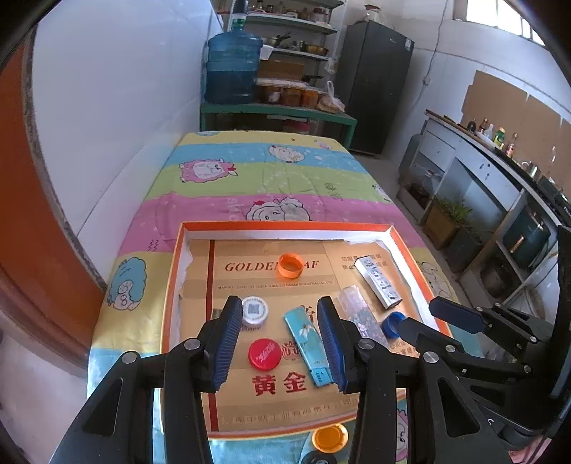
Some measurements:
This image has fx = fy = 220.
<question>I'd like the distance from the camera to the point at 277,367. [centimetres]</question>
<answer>18.0</answer>
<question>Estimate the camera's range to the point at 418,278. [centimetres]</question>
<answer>25.0</answer>
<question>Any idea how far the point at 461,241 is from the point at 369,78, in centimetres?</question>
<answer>163.1</answer>
